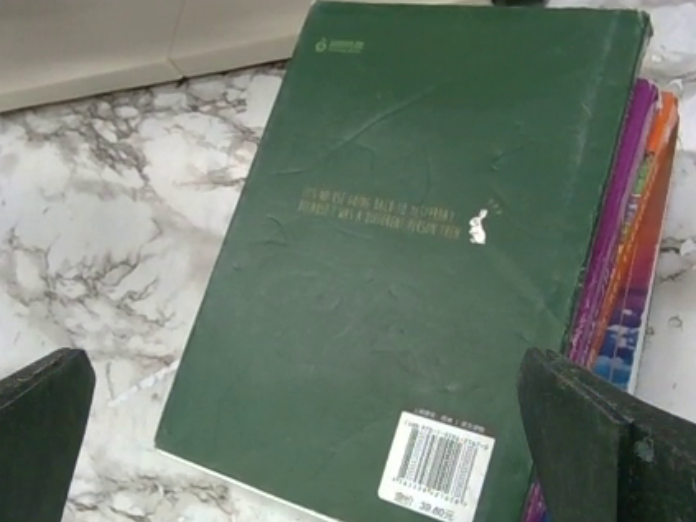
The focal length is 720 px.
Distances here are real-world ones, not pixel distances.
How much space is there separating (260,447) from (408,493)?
6.2 cm

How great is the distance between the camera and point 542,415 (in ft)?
0.438

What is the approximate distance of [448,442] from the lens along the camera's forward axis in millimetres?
248

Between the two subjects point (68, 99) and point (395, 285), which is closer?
point (395, 285)

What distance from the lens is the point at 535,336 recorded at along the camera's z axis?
0.250m

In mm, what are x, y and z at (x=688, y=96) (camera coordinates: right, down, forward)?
(173, -84, 366)

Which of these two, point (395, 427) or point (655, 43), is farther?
point (655, 43)

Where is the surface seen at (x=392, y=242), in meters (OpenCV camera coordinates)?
(0.017, -0.007, 0.282)

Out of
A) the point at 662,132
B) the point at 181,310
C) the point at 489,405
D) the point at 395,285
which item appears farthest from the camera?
the point at 181,310

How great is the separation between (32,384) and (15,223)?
502 mm

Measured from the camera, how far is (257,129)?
19.22 inches

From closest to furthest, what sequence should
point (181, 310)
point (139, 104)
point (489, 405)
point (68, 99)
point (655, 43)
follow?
point (489, 405)
point (655, 43)
point (181, 310)
point (139, 104)
point (68, 99)

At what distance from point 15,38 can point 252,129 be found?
0.910 feet

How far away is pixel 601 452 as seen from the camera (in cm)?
10.5

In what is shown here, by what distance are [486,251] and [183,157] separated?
30.5cm

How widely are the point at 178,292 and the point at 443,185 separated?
0.243 m

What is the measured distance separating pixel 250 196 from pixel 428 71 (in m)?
0.093

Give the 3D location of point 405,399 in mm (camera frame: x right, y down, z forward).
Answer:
(21, 50, 259)

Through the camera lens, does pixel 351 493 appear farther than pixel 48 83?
No

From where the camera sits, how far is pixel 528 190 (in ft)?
0.879

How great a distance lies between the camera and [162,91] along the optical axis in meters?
0.547

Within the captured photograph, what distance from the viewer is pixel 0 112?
63.4 cm

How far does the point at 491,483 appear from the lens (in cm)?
23.9
